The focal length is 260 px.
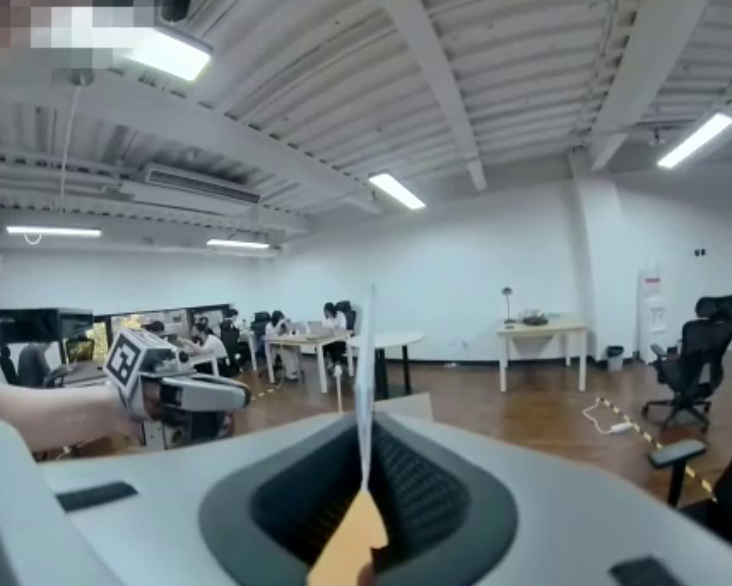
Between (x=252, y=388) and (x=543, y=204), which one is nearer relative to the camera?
(x=543, y=204)

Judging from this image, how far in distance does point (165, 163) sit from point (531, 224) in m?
4.750

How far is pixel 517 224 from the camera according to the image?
333.6 cm

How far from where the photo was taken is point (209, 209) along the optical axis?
3112 mm

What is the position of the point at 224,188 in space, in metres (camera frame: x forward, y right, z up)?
(2.707, -1.684, 1.227)

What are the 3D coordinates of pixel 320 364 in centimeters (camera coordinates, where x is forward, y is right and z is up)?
(350.7, -62.8, -100.2)

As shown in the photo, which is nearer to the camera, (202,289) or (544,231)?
(544,231)

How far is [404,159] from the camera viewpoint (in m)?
3.034

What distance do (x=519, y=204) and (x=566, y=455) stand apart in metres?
3.171

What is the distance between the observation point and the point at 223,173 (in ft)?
9.207

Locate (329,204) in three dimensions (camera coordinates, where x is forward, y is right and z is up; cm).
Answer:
(456.2, -68.1, 163.7)

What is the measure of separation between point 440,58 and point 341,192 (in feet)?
7.208

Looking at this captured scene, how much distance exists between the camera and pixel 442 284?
3.975m

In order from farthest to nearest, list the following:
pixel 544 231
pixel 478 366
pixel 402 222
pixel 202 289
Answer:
pixel 202 289, pixel 402 222, pixel 478 366, pixel 544 231

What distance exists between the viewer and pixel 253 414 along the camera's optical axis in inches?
116.96

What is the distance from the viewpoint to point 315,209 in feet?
15.598

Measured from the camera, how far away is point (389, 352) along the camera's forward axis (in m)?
4.560

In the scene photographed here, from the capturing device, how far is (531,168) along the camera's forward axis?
312.2 centimetres

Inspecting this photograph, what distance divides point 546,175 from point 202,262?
647.9 centimetres

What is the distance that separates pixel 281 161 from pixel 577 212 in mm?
3870

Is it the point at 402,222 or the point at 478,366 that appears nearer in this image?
the point at 478,366

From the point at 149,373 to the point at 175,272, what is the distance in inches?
220.35

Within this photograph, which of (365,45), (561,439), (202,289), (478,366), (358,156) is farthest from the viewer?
(202,289)
